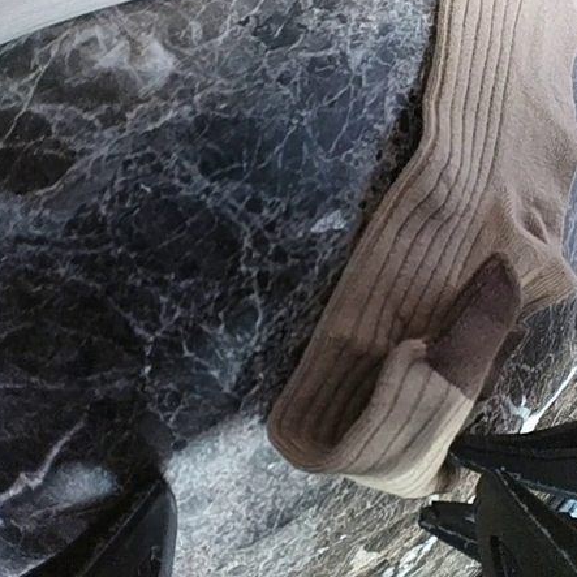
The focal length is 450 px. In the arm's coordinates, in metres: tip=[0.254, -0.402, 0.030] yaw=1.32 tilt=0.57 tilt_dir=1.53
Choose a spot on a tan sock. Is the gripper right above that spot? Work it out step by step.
Tan sock: at (373, 407)
Spot straight below the gripper: (278, 450)
Offset right in the image ≈ 0.014 m
Offset up in the image ≈ 0.021 m
Image right, in the arm's axes = (cos(yaw), sin(yaw)) = (cos(1.32), sin(1.32)) = (0.248, 0.969)
Image up, in the arm's axes = (-sin(yaw), cos(yaw)) = (-0.969, 0.248)
Move = offset right × image right + offset up × image up = 0.014 × (0.248, 0.969) + 0.021 × (-0.969, 0.248) = (-0.017, 0.019) m
New position = tip + move = (0.254, -0.402) + (-0.017, 0.019) = (0.237, -0.383) m
Length of the move = √((-0.017)² + 0.019²) = 0.025 m
Lined up (within 0.02 m)? 0.025 ≥ 0.02, so no
